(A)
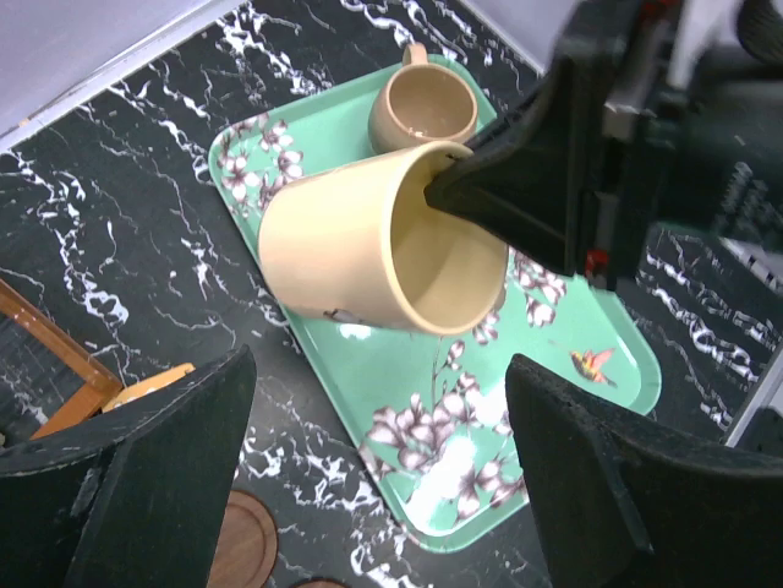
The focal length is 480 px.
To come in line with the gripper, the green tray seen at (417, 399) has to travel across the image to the left.
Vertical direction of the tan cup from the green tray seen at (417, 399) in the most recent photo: up
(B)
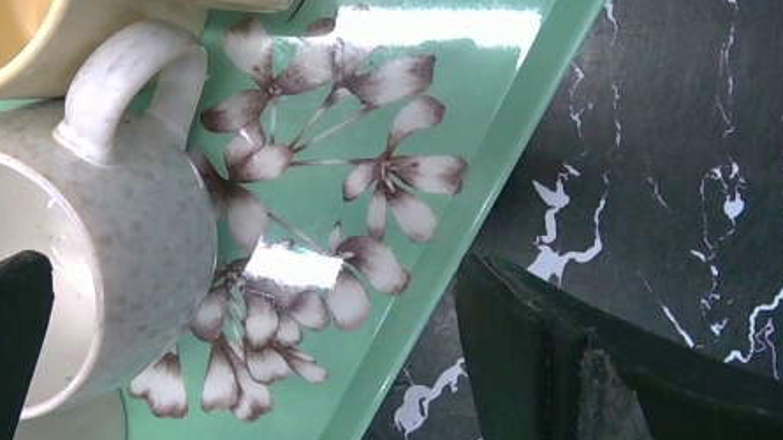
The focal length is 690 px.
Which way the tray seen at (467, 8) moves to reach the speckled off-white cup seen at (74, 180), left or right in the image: left.
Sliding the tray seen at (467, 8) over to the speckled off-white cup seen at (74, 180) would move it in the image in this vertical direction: down.
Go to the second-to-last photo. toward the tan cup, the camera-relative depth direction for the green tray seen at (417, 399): closer
